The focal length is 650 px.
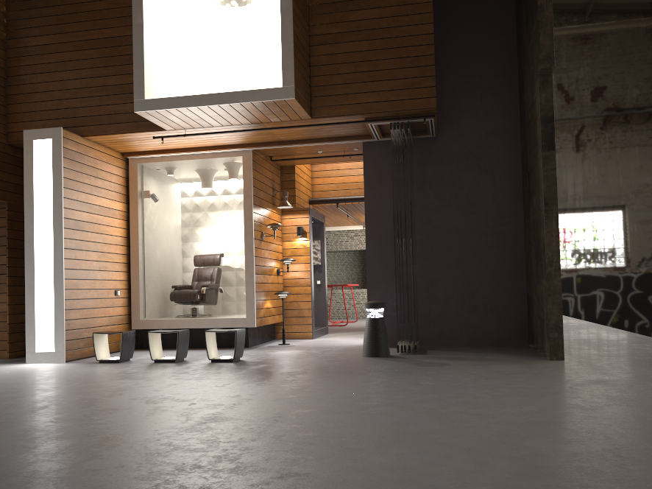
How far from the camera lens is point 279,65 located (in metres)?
9.43

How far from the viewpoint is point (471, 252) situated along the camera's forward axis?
9.36 m

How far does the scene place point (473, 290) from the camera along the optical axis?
9327mm

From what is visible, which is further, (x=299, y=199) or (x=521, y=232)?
(x=299, y=199)

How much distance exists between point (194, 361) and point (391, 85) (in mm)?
4263

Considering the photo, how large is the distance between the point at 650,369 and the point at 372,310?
3190 millimetres

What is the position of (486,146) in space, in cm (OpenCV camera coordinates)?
(231, -141, 942)

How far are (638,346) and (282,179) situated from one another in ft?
20.6

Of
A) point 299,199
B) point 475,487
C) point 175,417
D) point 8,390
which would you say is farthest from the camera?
point 299,199

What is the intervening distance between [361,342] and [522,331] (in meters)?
2.57

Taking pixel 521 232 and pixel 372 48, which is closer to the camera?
pixel 372 48

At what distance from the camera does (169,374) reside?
6.86 m

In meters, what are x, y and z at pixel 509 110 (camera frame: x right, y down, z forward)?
(2.62, -1.92, 9.40)

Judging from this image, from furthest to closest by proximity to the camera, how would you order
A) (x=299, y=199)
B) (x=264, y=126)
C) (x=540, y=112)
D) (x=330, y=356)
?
(x=299, y=199)
(x=264, y=126)
(x=330, y=356)
(x=540, y=112)

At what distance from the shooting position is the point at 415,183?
9582 millimetres

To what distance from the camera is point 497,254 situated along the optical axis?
30.5 feet

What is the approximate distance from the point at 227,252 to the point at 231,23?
3954 millimetres

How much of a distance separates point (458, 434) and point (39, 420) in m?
2.85

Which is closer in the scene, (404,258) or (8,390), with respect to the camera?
(8,390)

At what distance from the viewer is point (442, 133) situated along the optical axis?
31.3ft

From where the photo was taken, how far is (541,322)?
7.73 m

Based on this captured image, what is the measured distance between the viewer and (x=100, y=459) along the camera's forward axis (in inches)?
131

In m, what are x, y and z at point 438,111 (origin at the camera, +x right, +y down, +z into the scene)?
(1.64, -1.93, 9.58)
